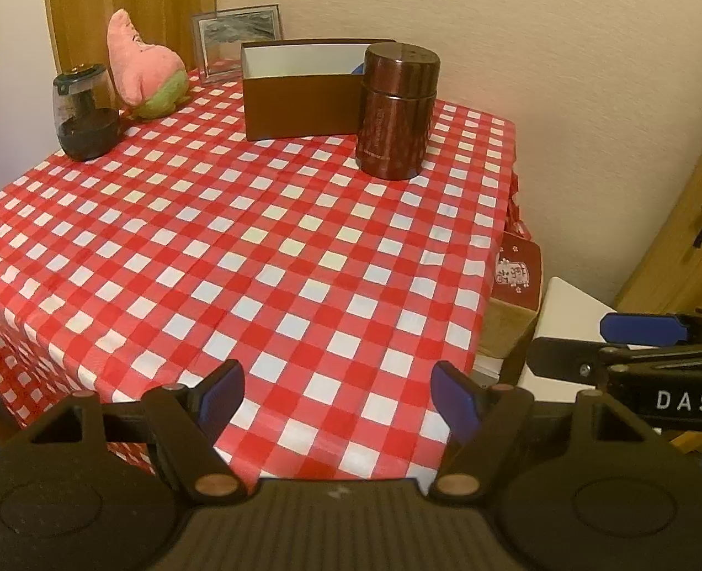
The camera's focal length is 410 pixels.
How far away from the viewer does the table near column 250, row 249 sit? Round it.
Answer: Roughly 0.49 m from the viewpoint.
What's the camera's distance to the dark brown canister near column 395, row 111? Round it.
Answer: Approximately 0.54 m.
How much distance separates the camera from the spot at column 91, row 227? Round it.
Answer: I'd estimate 0.50 m.
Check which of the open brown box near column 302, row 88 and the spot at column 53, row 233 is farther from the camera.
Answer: The open brown box near column 302, row 88, it's more distant.
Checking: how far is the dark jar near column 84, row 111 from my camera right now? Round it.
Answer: Maybe 0.57 m.
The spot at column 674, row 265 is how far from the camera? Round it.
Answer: 0.77 m, roughly.
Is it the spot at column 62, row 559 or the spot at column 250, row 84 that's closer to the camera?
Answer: The spot at column 62, row 559 is closer to the camera.
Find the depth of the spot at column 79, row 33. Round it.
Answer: The camera is 0.56 m from the spot at column 79, row 33.
